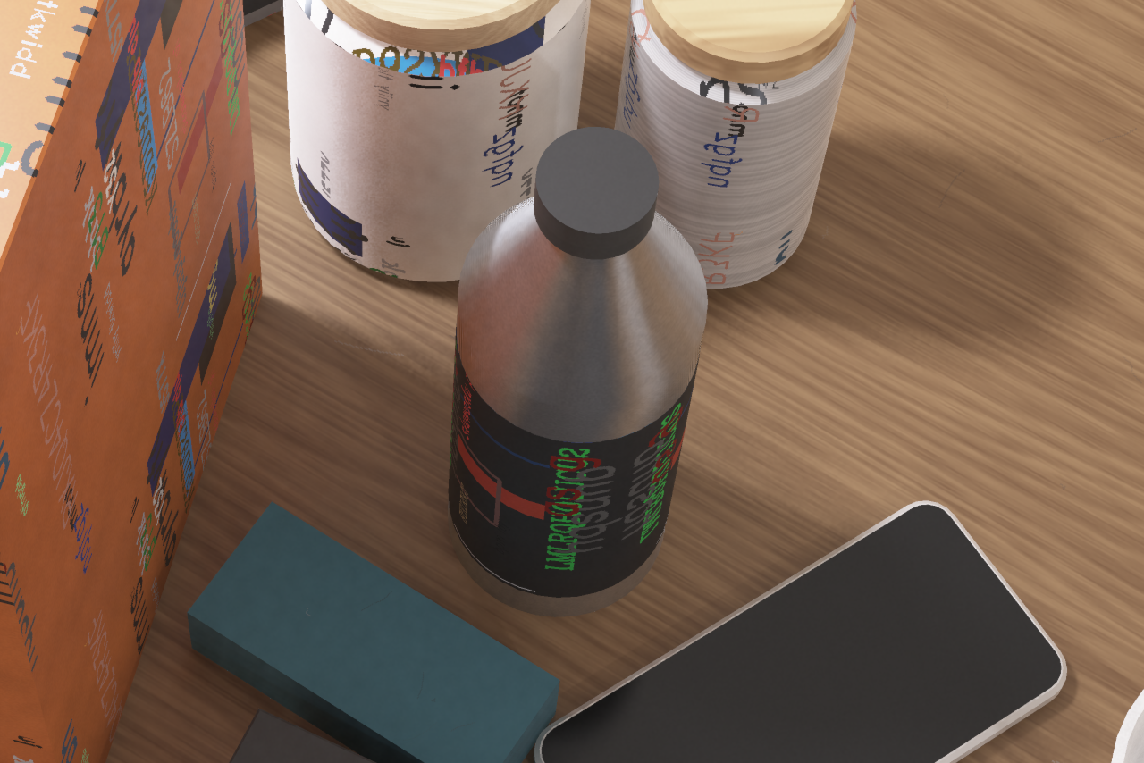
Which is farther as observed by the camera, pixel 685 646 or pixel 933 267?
pixel 933 267

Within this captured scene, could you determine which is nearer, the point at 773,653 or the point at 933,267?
the point at 773,653

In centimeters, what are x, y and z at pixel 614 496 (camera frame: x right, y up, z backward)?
(1.2, -3.1, -86.5)

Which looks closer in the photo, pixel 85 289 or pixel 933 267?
pixel 85 289

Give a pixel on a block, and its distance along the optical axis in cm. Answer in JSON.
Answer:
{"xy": [365, 652], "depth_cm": 89.9}

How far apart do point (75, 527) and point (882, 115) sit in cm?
34.4

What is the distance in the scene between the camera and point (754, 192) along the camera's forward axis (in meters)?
0.930

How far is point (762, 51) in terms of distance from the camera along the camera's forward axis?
870mm

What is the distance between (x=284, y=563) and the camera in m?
0.909

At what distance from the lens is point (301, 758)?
86.7 cm

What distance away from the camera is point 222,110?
33.22 inches

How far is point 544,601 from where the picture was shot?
36.46 inches

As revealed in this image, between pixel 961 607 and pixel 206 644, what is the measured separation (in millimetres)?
220

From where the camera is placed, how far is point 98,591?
2.742 ft

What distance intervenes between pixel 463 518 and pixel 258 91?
17.8 centimetres

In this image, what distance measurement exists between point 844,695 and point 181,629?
19.3cm

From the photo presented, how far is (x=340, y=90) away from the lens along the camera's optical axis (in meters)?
0.895

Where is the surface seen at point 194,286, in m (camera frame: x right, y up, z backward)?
(-0.102, 0.026, -0.864)
